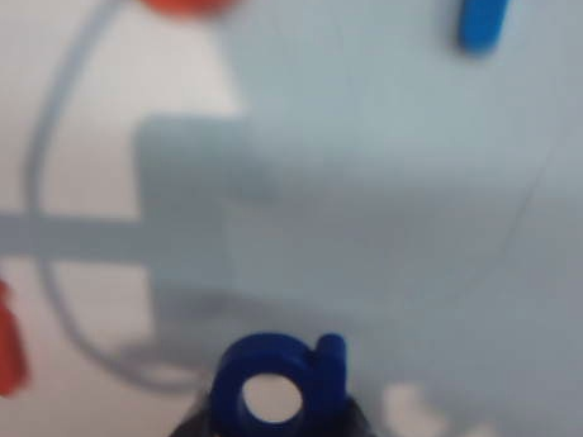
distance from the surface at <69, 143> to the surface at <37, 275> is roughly 36 millimetres
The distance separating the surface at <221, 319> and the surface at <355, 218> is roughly 42 millimetres.
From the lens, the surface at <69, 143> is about 127 millimetres away.
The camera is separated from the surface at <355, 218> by 122 millimetres.
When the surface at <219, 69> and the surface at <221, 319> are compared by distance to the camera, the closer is the surface at <219, 69>.
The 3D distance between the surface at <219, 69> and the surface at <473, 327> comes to 79 millimetres.
